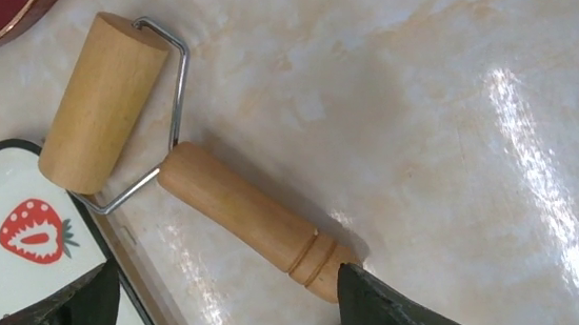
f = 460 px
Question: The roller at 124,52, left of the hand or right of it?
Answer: Left

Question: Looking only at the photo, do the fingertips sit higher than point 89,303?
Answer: Yes

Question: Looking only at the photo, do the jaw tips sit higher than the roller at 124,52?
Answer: No

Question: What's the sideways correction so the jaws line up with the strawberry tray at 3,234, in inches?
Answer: Left by 6.7 in

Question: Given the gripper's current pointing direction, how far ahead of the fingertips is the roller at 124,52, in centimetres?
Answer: 12.3 cm

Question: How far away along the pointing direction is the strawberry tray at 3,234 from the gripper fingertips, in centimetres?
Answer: 12.0 cm

